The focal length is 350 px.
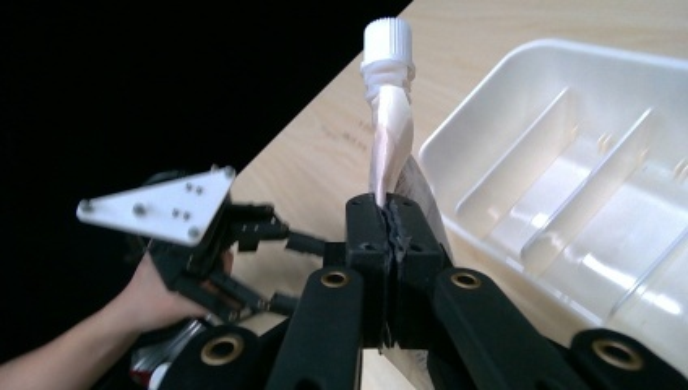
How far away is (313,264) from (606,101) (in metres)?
0.281

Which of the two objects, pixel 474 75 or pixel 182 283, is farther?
pixel 474 75

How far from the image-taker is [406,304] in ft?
0.252

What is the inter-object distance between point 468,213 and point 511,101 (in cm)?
9.9

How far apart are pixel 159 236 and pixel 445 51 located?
0.386 meters

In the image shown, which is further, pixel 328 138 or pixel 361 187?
pixel 328 138

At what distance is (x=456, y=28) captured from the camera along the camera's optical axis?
45.0cm

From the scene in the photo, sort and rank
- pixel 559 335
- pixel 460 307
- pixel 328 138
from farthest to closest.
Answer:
pixel 328 138
pixel 559 335
pixel 460 307

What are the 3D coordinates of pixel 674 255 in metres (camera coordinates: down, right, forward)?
(0.039, 0.211, 0.224)

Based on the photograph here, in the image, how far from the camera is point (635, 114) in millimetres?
235

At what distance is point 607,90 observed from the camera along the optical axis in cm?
23.8

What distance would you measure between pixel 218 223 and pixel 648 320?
0.996 feet

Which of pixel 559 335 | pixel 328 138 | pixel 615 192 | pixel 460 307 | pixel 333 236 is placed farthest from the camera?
pixel 328 138

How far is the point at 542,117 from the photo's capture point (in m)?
0.255

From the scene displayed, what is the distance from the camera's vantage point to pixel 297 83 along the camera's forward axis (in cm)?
57.4

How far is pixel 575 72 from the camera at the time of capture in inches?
9.76

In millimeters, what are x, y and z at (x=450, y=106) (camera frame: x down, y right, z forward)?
(-97, 117, 386)

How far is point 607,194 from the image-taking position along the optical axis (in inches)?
9.80

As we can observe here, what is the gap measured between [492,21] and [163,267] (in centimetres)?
43.9

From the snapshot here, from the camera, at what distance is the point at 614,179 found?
242 mm

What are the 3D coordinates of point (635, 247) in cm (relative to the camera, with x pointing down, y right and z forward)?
(3.6, 19.6, 23.5)

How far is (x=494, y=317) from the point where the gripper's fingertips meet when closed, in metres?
0.057

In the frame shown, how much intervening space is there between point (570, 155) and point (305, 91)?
0.407 meters

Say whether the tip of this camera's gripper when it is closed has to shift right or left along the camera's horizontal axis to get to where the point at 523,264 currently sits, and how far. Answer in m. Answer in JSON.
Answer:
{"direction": "right", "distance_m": 0.104}

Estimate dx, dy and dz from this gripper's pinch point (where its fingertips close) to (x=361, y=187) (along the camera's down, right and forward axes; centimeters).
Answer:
(-1.4, 1.0, 27.6)

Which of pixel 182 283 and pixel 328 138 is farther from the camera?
pixel 328 138

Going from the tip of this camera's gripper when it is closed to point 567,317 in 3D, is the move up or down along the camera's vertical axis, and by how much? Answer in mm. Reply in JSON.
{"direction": "down", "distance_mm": 76}
